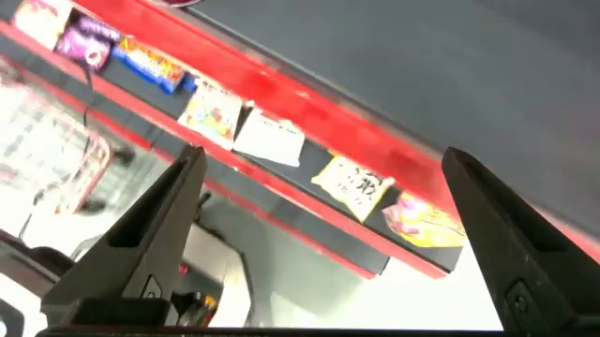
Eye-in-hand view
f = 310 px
The real-world distance between the point at x=223, y=246 and the point at x=238, y=124 is approximately 0.40 m.
The z-distance from the camera to the point at x=340, y=131 is 0.24 m.
Measured from the camera, the point at x=590, y=229 is 0.21 m away.
A straight line from the point at x=192, y=106 to the point at x=340, y=131 would be 0.49 m long.
